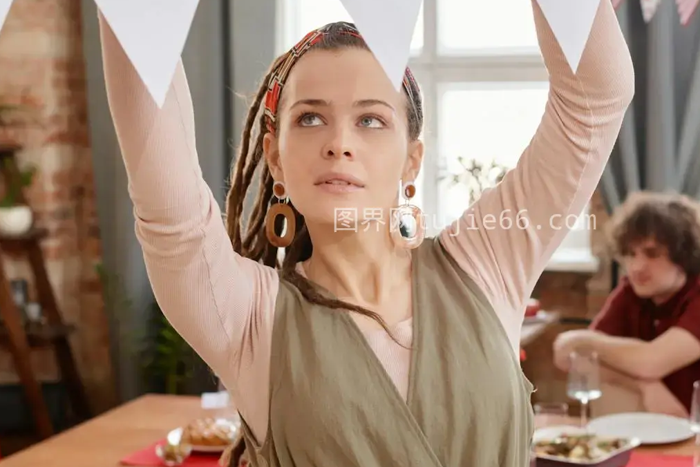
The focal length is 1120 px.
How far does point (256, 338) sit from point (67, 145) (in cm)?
406

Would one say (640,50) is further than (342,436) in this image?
Yes

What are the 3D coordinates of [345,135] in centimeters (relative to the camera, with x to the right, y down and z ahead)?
(0, -10, 116)

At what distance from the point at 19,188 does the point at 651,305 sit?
113 inches

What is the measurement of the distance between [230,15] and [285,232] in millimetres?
3571

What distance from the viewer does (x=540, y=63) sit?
15.2 feet

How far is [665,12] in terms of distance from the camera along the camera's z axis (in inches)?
166

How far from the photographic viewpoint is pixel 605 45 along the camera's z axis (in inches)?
45.5

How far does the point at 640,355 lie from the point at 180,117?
82.6 inches

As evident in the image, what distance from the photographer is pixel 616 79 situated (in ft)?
3.83

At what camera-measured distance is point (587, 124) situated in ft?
3.85

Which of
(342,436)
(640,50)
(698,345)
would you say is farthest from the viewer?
(640,50)

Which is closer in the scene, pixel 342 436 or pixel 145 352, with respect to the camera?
pixel 342 436

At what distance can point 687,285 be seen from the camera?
304cm

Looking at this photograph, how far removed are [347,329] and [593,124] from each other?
0.34 metres

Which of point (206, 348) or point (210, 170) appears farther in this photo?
point (210, 170)

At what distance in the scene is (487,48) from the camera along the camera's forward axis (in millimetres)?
4776

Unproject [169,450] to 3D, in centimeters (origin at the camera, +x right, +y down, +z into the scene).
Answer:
(-39, 47, 248)

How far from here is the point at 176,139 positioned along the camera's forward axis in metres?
1.06

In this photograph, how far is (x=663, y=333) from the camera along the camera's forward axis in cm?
305

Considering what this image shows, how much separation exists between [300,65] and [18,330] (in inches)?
149

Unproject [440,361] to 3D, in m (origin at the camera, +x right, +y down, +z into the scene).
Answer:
(0.09, 0.13, 1.15)

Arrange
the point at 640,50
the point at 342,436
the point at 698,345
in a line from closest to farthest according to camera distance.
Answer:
the point at 342,436
the point at 698,345
the point at 640,50
